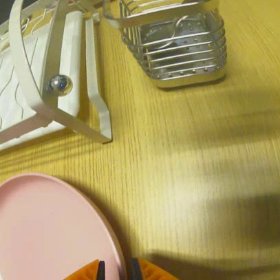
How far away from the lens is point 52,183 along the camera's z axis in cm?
18.9

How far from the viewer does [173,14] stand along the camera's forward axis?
0.391ft

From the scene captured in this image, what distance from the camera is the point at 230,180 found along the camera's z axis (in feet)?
0.511

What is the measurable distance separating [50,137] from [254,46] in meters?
0.246

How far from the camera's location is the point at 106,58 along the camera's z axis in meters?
0.250

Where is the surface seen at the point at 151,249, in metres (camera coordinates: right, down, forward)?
(0.011, 0.097, 0.156)

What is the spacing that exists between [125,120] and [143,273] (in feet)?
0.491

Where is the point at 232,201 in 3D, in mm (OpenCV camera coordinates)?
(68, 48, 149)

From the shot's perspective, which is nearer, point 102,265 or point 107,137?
point 102,265

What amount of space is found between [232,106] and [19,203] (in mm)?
234

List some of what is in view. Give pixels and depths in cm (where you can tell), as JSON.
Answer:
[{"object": "pink plate", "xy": [34, 241], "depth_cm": 18.9}, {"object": "wire basket", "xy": [175, 38]}, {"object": "white rack", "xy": [0, 89], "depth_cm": 30.1}]

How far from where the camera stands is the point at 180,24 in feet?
0.648

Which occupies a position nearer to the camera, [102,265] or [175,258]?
[102,265]

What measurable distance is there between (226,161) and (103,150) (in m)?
0.109

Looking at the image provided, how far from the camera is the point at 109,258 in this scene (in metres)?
0.152

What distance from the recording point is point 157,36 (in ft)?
0.651

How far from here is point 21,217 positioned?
20.3 cm

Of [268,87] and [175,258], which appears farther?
[268,87]
